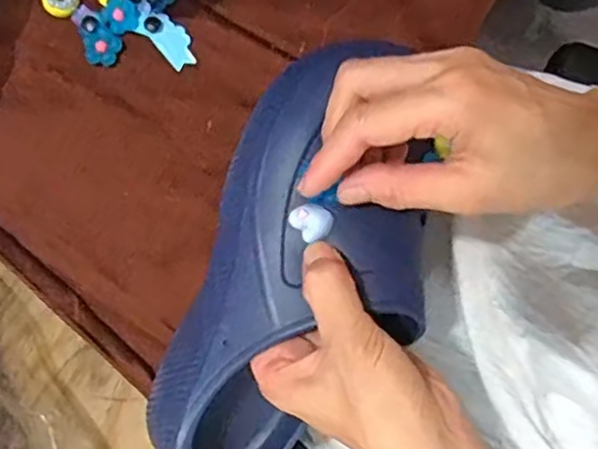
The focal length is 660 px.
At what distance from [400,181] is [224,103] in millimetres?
168

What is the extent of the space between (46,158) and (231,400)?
0.643ft

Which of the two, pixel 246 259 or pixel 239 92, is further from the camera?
pixel 239 92

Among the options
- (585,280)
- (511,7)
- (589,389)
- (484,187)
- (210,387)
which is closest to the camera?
(484,187)

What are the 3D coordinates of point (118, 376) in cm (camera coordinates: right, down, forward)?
(-11.1, 9.3, 40.4)

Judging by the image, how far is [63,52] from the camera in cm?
42.6

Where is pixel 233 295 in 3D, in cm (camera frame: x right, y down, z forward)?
(-3.3, 3.5, 33.0)

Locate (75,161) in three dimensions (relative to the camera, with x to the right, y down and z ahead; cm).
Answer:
(-14.7, -4.1, 42.4)

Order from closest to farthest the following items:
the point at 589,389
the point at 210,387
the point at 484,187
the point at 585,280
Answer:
1. the point at 484,187
2. the point at 210,387
3. the point at 589,389
4. the point at 585,280

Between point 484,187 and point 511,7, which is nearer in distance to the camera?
point 484,187

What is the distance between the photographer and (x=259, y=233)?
32.8 centimetres

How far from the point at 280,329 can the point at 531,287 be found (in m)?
0.209

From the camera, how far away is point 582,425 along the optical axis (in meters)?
0.391

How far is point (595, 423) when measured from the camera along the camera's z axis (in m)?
0.388

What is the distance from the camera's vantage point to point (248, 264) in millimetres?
329

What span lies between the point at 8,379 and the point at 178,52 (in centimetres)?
23.5

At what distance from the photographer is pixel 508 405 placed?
42.1 centimetres

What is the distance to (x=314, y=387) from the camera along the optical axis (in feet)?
0.987

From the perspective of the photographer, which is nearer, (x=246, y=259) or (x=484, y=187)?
(x=484, y=187)

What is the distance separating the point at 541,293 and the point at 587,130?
186mm

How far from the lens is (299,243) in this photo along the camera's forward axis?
1.063 ft

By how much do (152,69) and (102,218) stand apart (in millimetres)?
103

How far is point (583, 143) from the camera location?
0.917 feet
